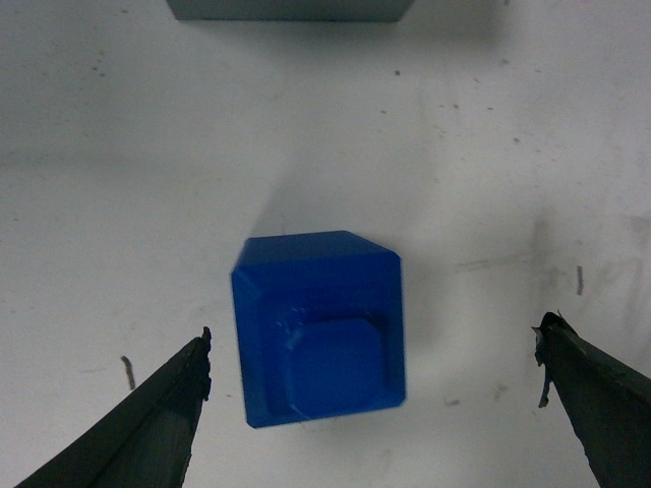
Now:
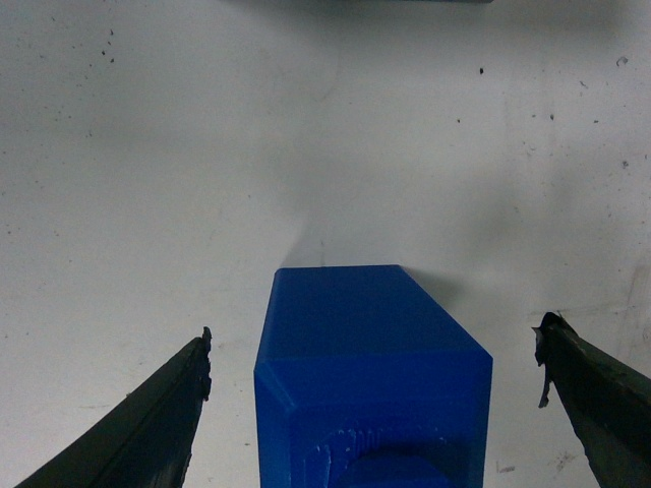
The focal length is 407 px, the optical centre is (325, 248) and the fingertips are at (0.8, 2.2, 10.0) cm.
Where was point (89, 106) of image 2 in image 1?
[83, 111]
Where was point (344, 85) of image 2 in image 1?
[290, 88]
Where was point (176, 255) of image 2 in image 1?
[160, 232]
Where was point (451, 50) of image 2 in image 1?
[372, 58]
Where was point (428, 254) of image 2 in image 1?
[369, 221]
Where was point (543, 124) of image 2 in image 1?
[450, 112]
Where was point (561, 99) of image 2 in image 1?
[462, 92]
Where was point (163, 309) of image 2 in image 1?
[151, 279]
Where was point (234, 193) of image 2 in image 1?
[207, 178]
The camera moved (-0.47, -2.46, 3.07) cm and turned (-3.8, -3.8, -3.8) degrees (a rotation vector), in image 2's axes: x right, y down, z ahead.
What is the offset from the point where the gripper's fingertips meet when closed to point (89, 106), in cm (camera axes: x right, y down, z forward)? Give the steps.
Match in image 1: (83, 111)
Lens distortion: small
Corrected for the turn = (83, 111) rotated by (3.8, 3.8, 3.8) degrees = (123, 71)
Disparity in y = 71 − 106 = -35 px
Pixels from centre = 71 − 248 = -177 px
Depth = (focal length × move down − pixels from centre × move ahead) / disparity = (407 × (-2.46) − (-177) × 3.07) / (-35) = (-1001.22 − (-543.39)) / (-35) = -457.83 / (-35) = 13.1 cm
Right of the camera ≈ -7.7 cm
Down from the camera ≈ -4.7 cm
Offset = (right, down, depth) − fingertips = (-7.7, -4.7, 13.1) − (0.8, 2.2, 10.0) = (-8.5, -6.9, 3.1) cm
Between the fingers? no
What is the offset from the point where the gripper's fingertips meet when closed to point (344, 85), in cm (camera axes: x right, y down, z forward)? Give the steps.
Match in image 1: (290, 88)
Lens distortion: small
Corrected for the turn = (290, 88) rotated by (3.8, 3.8, 3.8) degrees = (328, 55)
Disparity in y = 55 − 85 = -30 px
Pixels from centre = 55 − 248 = -193 px
Depth = (focal length × move down − pixels from centre × move ahead) / disparity = (407 × (-2.46) − (-193) × 3.07) / (-30) = (-1001.22 − (-592.51)) / (-30) = -408.71 / (-30) = 13.6 cm
Right of the camera = (x − centre x) × depth / focal length = (344 − 325) × 13.6 / 407 = 0.6 cm
Down from the camera = (y − centre y) × depth / focal length = (85 − 248) × 13.6 / 407 = -5.4 cm
Offset = (right, down, depth) − fingertips = (0.6, -5.4, 13.6) − (0.8, 2.2, 10.0) = (-0.2, -7.6, 3.6) cm
Between the fingers? no
